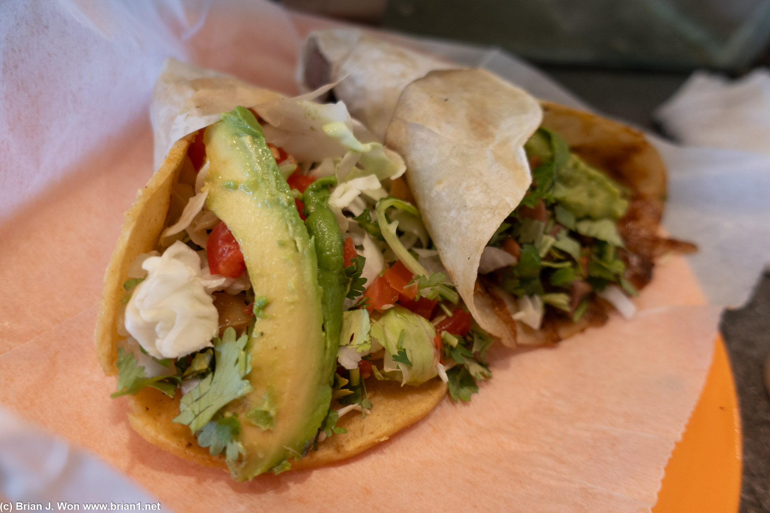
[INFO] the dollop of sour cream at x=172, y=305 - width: 0.029 meters
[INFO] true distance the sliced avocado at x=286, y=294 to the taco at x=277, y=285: 0.003 meters
